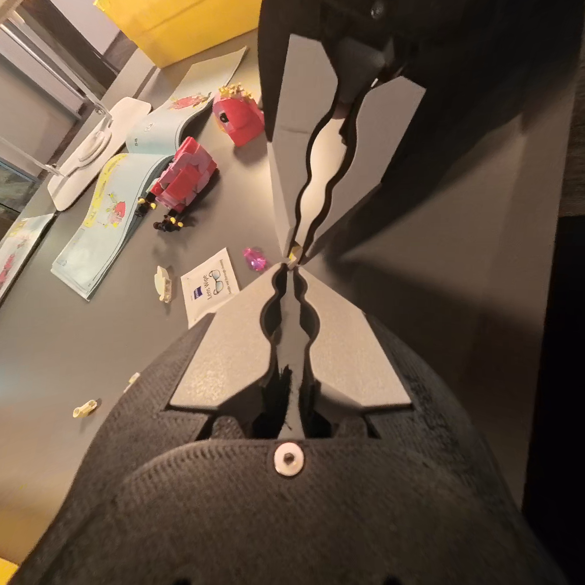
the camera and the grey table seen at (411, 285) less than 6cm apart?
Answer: No
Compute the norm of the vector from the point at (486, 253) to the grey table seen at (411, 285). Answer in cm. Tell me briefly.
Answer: Somewhere around 4.0cm.
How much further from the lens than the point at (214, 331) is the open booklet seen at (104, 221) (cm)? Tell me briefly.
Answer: I'd say 22.2cm.
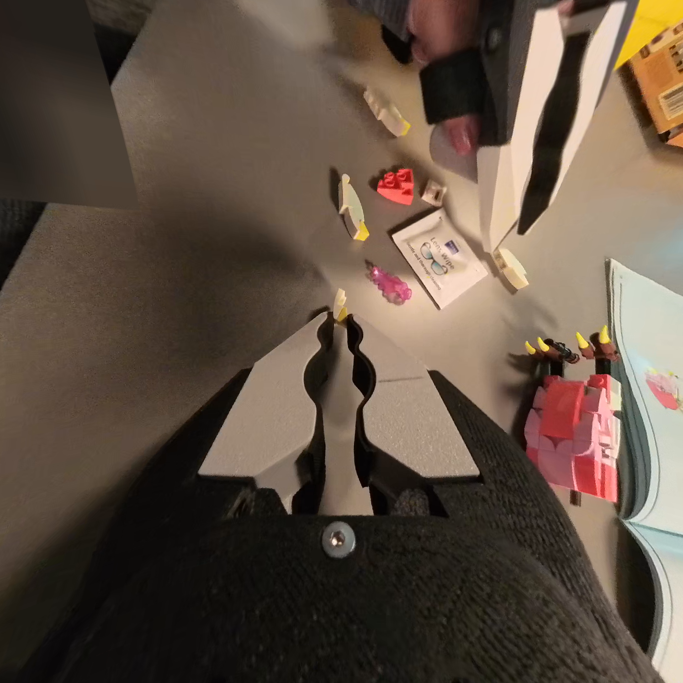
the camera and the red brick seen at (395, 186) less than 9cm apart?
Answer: No
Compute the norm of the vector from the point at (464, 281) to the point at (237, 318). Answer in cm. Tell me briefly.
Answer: Somewhere around 14.4cm.
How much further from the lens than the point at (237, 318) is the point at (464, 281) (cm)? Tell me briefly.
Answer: I'd say 4.7cm.
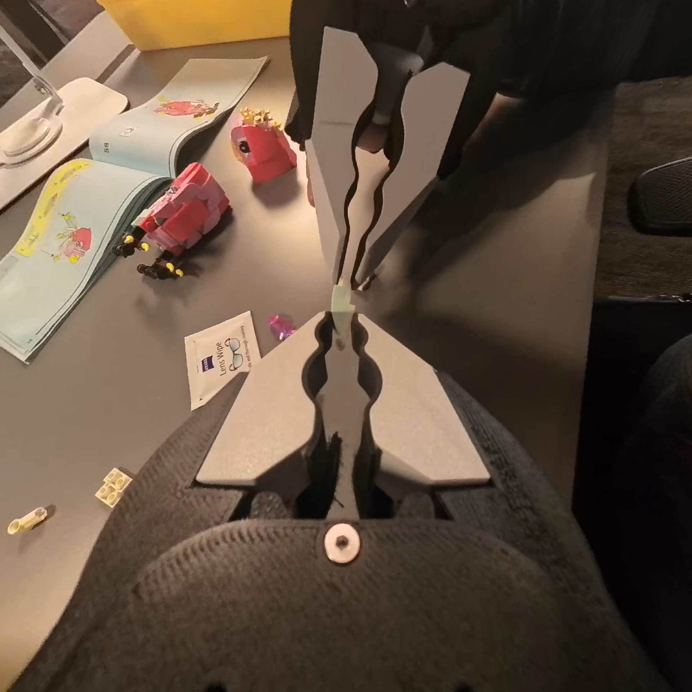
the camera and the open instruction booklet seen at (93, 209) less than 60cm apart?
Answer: Yes
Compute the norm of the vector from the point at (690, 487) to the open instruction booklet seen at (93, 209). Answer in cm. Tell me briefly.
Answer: Somewhere around 45.4cm.
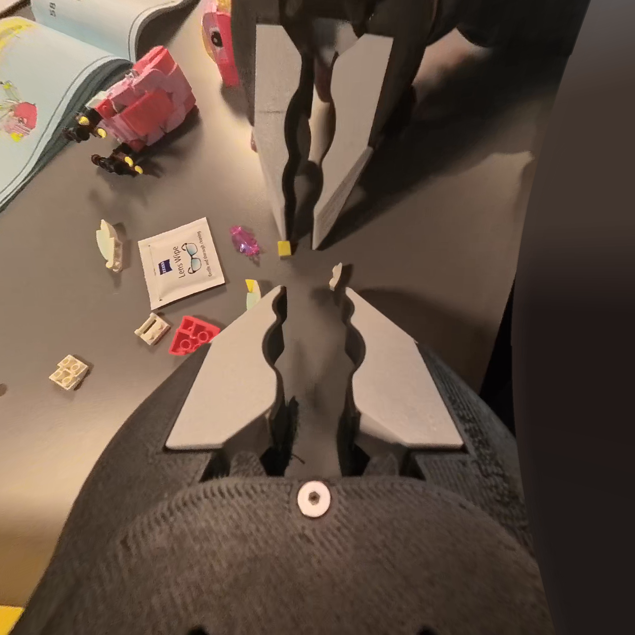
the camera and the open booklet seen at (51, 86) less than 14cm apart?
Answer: No
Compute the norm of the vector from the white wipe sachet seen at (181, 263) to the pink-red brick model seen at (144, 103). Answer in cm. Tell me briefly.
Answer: Somewhere around 11.6cm.
